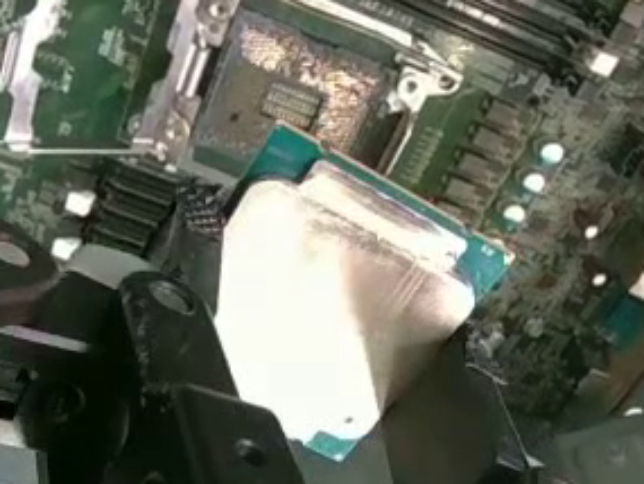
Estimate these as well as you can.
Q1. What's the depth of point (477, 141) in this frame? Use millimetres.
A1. approximately 329 millimetres

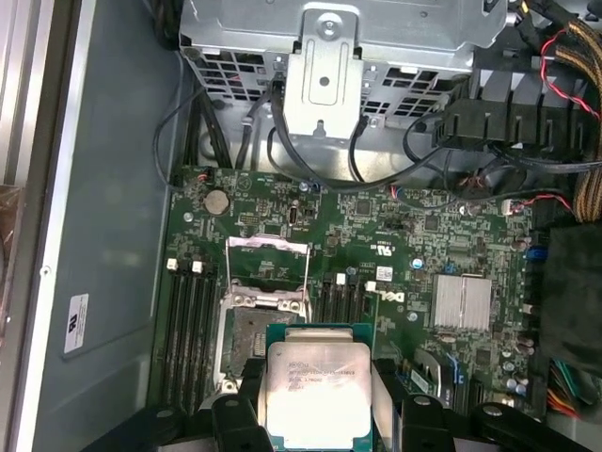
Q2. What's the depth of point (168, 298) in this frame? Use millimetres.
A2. approximately 307 millimetres

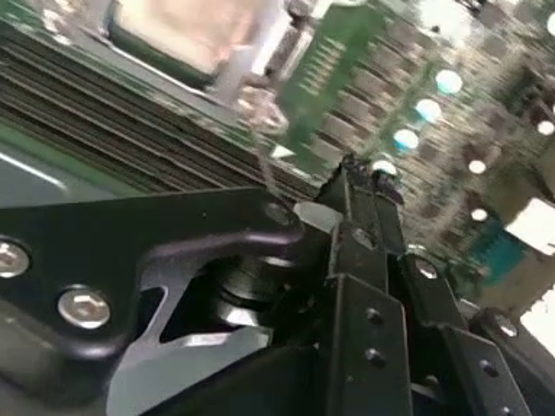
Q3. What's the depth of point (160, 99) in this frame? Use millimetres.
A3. approximately 223 millimetres

